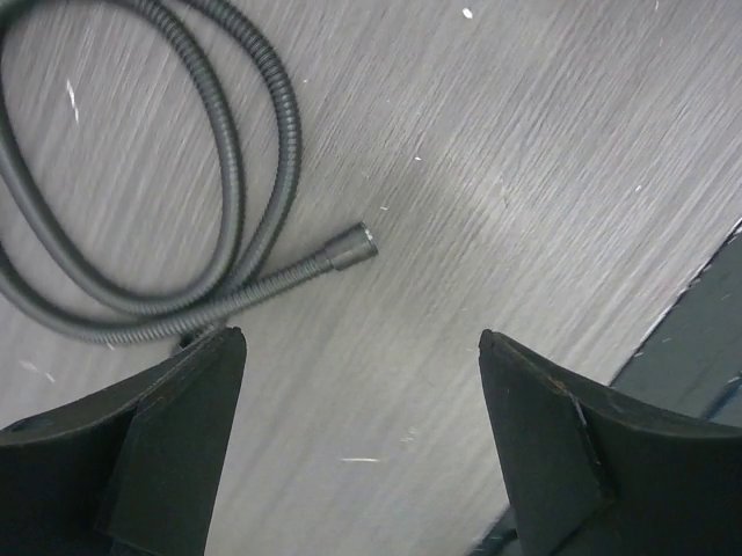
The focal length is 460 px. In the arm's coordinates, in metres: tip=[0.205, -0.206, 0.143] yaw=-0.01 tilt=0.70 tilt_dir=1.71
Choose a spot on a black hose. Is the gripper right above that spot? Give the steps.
Black hose: at (279, 275)
Going straight down, the gripper lands at: (391, 271)
Error right in the picture ≈ -0.063 m
Error up in the picture ≈ -0.001 m
Picture right, in the arm's axes = (cos(yaw), sin(yaw)) = (cos(-0.01), sin(-0.01)) = (1.000, -0.010)
Picture up, in the arm's axes = (-sin(yaw), cos(yaw)) = (0.010, 1.000)
Move = error right · picture right + error up · picture up = -0.063 · (1.000, -0.010) + (-0.001) · (0.010, 1.000) = (-0.063, 0.000) m
Target = tip + move = (0.205, -0.206) + (-0.063, 0.000) = (0.142, -0.206) m
Distance to move = √((-0.063)² + 0.000²) = 0.063 m
Lined up (within 0.02 m)? 0.063 ≥ 0.02, so no
